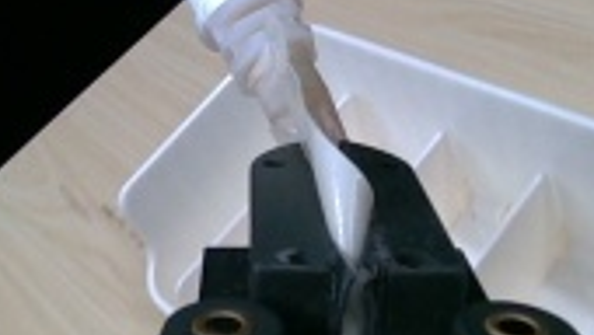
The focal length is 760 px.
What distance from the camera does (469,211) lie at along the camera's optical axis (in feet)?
1.145

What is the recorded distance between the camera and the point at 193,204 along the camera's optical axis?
0.358 metres

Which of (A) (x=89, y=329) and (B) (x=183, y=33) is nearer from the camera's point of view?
(A) (x=89, y=329)

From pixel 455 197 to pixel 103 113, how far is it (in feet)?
0.932

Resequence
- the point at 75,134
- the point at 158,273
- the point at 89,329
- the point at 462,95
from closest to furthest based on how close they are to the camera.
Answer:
1. the point at 462,95
2. the point at 158,273
3. the point at 89,329
4. the point at 75,134

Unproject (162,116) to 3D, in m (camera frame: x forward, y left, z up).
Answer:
(0.503, 0.090, 0.034)

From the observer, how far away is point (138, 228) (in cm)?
34.3

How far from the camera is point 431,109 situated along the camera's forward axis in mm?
332

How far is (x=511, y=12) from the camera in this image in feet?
1.478

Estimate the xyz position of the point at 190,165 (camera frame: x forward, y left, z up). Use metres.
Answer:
(0.352, 0.050, 0.001)

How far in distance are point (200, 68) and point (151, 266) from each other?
20.4cm

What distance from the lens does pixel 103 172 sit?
490mm

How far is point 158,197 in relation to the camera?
346 millimetres

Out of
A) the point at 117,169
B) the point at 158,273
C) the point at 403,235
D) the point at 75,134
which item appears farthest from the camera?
the point at 75,134

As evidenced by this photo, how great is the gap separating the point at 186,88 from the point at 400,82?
21.5 cm

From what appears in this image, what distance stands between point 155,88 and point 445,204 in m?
0.258

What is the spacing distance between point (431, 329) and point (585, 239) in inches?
10.42

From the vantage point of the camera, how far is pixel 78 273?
0.444 m

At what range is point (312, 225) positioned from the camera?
89 millimetres

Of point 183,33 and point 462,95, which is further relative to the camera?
point 183,33

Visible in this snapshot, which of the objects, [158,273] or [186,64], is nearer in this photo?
[158,273]

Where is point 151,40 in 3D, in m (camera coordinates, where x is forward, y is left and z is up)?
(0.561, 0.109, 0.096)
